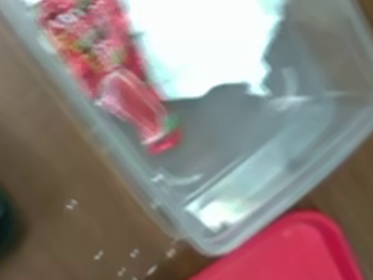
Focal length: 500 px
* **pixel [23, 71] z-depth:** 38 centimeters.
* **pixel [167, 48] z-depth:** 38 centimeters.
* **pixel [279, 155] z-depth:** 44 centimeters.
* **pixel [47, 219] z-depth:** 39 centimeters.
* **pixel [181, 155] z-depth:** 41 centimeters.
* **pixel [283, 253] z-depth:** 44 centimeters.
